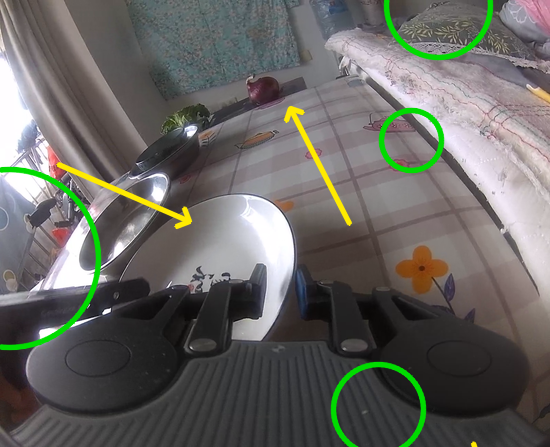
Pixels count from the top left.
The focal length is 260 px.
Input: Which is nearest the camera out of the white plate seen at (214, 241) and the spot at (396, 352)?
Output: Of the spot at (396, 352) and the white plate seen at (214, 241), the one nearer the lens is the spot at (396, 352).
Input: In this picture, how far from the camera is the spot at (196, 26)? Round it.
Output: The spot at (196, 26) sits 160 centimetres from the camera.
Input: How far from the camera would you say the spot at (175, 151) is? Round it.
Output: Measured from the camera, the spot at (175, 151) is 39 centimetres away.
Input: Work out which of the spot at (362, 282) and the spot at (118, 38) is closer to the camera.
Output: Comparing the spot at (362, 282) with the spot at (118, 38), the nearer to the camera is the spot at (362, 282).
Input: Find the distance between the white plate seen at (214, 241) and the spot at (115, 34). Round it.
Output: The estimated distance from the spot at (115, 34) to the white plate seen at (214, 241) is 227 centimetres.
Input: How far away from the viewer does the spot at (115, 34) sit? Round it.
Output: The range from the camera to the spot at (115, 34) is 140 centimetres.
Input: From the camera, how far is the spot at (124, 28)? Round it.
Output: The range from the camera to the spot at (124, 28) is 150 centimetres.
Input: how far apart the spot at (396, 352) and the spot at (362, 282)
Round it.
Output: The spot at (362, 282) lies at a distance from the spot at (396, 352) of about 12 centimetres.
